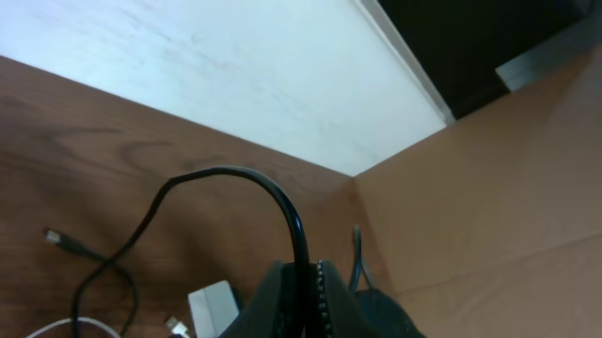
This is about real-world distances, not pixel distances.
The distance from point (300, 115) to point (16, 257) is 51.7 centimeters.
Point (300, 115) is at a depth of 68.4 centimeters.
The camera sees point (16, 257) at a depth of 30.1 centimeters.
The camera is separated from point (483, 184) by 89.4 centimeters.
